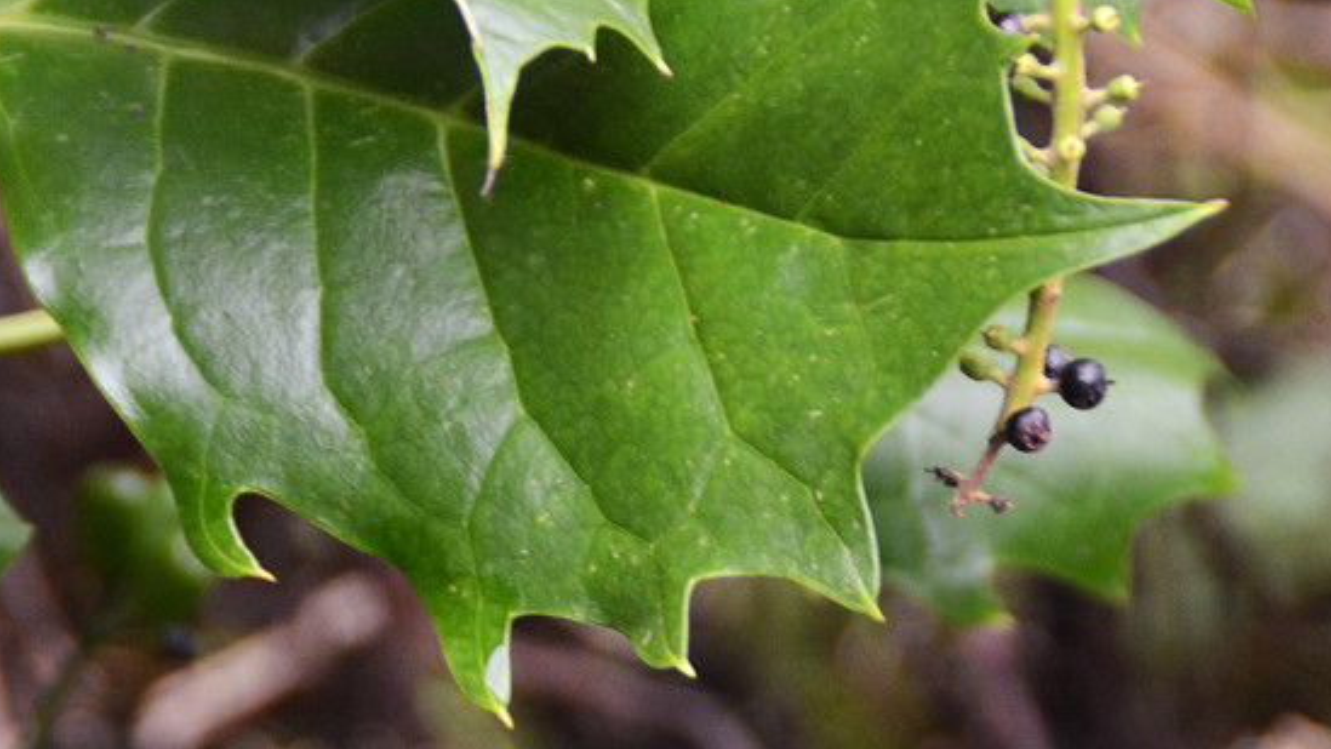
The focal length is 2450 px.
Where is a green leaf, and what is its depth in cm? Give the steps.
Position in the image: (590, 258)
Edge pixels: (23, 248), (1196, 209)
Span in the image = sqrt((1196 - 23)^2 + (248 - 209)^2) = 1174 px
Real span ≈ 12.2 cm
Depth = focal length * real span / span in the image = 2450 * 12.2 / 1174 = 25.5 cm
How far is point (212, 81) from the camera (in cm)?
27.4
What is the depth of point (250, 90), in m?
0.273
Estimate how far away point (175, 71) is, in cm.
27.6
